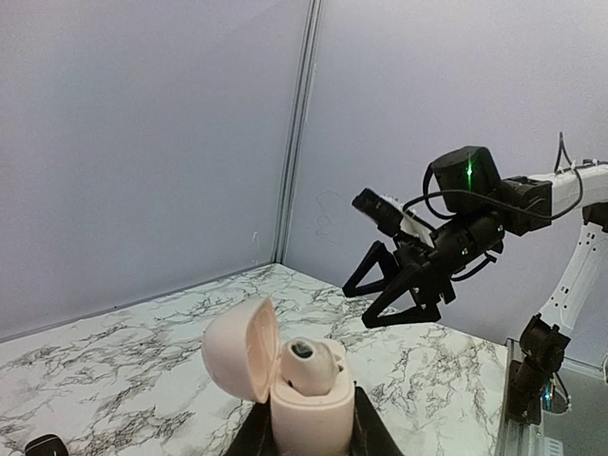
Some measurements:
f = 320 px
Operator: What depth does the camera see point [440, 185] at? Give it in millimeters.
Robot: 334 mm
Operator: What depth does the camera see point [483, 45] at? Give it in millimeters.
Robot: 613 mm
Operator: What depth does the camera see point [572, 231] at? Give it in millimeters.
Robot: 560 mm
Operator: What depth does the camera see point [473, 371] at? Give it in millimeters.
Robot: 533 mm
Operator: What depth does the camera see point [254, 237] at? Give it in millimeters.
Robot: 932 mm
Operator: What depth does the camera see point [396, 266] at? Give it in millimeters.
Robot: 393 mm
